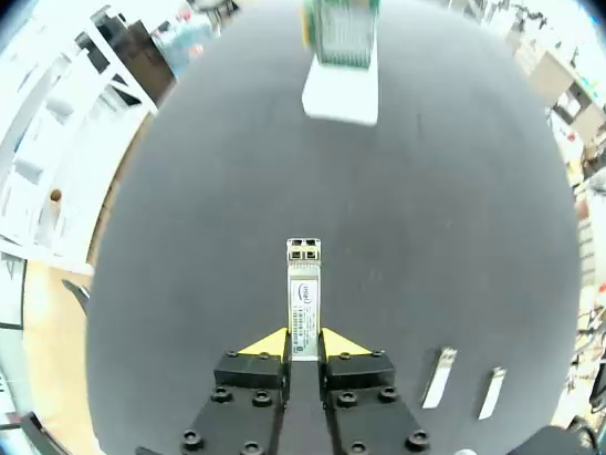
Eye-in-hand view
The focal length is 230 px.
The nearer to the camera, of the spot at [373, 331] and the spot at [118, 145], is the spot at [373, 331].
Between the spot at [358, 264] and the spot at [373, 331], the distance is two inches.
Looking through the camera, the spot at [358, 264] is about seven inches away.
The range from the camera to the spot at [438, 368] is six inches.
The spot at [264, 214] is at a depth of eight inches.
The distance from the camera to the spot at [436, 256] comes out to seven inches.
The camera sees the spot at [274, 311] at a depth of seven inches.
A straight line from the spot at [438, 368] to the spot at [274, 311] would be six inches long.
